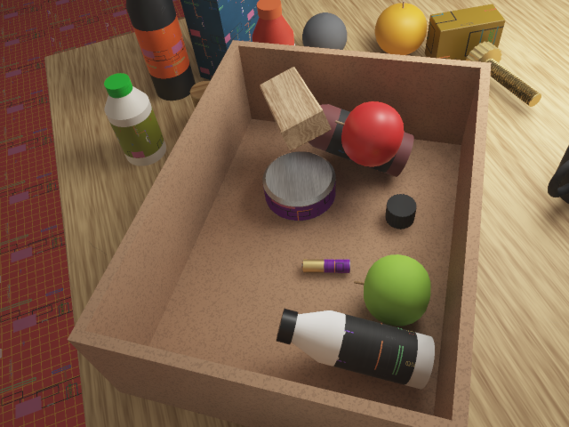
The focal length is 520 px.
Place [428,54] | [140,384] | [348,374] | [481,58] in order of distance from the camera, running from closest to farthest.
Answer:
[140,384] < [348,374] < [481,58] < [428,54]

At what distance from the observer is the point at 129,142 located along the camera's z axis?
0.651 metres

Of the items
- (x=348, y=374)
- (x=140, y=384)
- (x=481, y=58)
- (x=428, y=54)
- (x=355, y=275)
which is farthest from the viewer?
(x=428, y=54)

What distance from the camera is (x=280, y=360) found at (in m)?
0.501

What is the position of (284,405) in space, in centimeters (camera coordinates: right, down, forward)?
(0.0, 14.2, 38.5)

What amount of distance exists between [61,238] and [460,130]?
53.67 inches

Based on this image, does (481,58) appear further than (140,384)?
Yes

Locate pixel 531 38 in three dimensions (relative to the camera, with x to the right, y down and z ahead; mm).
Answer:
(370, -262, 776)

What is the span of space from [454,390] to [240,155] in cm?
41.5

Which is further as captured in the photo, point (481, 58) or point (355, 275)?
point (481, 58)

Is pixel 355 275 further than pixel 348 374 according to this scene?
Yes

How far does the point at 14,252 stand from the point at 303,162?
133.4cm

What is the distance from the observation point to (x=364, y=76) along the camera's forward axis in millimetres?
611

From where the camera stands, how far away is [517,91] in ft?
2.198

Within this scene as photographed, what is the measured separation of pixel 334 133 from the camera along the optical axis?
586mm

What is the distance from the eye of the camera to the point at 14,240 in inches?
64.56

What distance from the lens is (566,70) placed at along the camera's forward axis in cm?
72.5

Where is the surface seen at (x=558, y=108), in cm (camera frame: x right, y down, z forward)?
(36.0, -13.7, 68.0)

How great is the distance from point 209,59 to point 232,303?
38.1 cm

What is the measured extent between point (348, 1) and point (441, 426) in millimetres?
738

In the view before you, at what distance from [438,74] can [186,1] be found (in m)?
0.344

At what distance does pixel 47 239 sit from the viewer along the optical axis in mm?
1630

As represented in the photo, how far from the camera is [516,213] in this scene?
1.921ft
